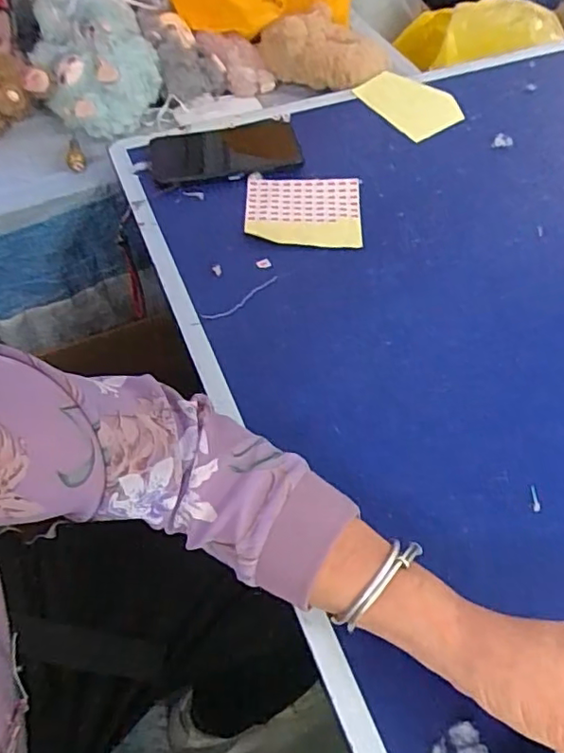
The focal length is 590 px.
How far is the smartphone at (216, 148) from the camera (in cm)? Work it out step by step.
Edge pixels: (149, 166), (298, 141)
Actual span across the view ~ 16.6 cm
Span in the image = sqrt((298 - 149)**2 + (166 - 141)**2) = 151 px
Distance from the camera = focal length * actual span / span in the image = 590 * 16.6 / 151 = 64.9 cm
